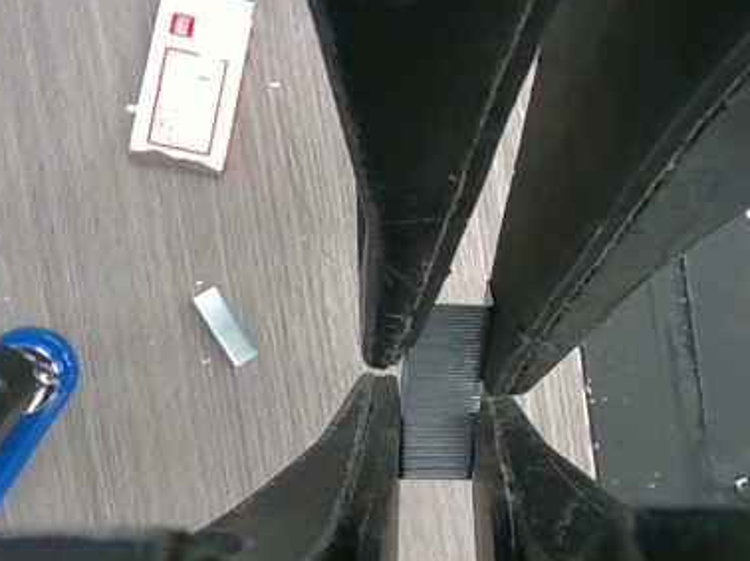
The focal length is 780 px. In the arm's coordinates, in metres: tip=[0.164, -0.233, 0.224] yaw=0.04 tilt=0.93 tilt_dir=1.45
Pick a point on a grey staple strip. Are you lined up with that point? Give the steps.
Grey staple strip: at (441, 365)
Where the gripper would land if lowered straight down: (432, 396)
Error right in the image ≈ -0.004 m
Error up in the image ≈ 0.007 m
Image right, in the arm's axes = (cos(yaw), sin(yaw)) = (cos(0.04), sin(0.04)) = (0.999, 0.040)
Image up, in the arm's axes = (-sin(yaw), cos(yaw)) = (-0.040, 0.999)
Move = error right * image right + error up * image up = -0.004 * (0.999, 0.040) + 0.007 * (-0.040, 0.999) = (-0.004, 0.007) m
New position = tip + move = (0.164, -0.233) + (-0.004, 0.007) = (0.160, -0.226) m
Length of the move = sqrt((-0.004)^2 + 0.007^2) = 0.008 m
Lined up (within 0.02 m)? 0.008 < 0.02, so yes
